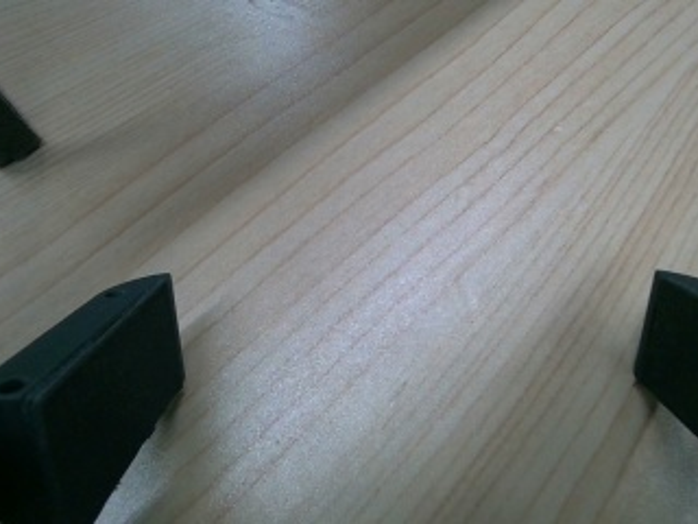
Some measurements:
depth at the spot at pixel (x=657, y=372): 9.3 cm
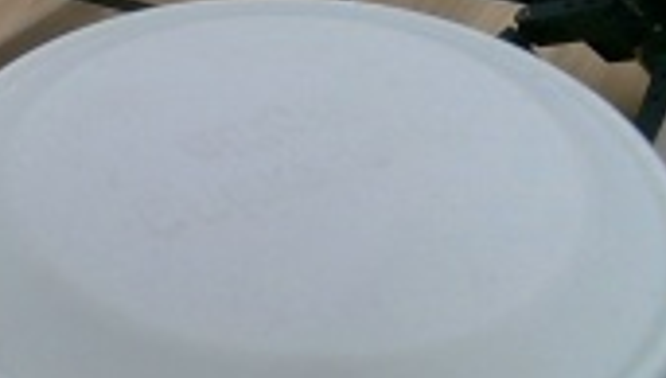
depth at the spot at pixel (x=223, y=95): 8.0 cm
